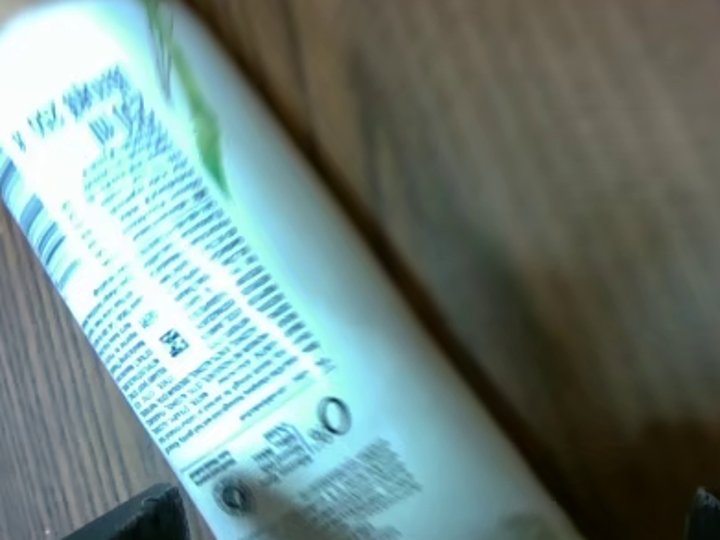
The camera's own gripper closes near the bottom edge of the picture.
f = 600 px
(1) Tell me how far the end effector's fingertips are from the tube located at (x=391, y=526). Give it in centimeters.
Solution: About 0.7 cm.
